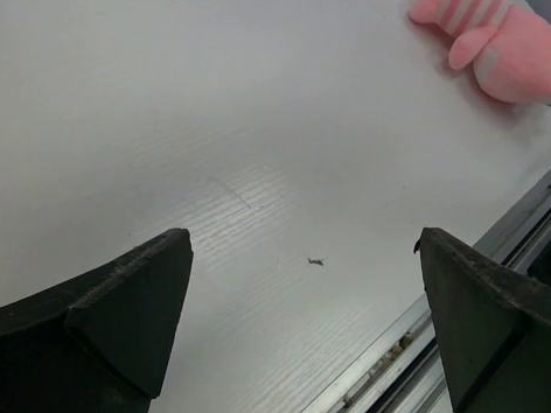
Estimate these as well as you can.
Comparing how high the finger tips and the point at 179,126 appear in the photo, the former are lower.
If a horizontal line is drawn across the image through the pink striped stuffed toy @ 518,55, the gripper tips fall below it.
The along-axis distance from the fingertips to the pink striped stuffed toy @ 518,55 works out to 0.305m.
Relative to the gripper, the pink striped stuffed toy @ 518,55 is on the right.
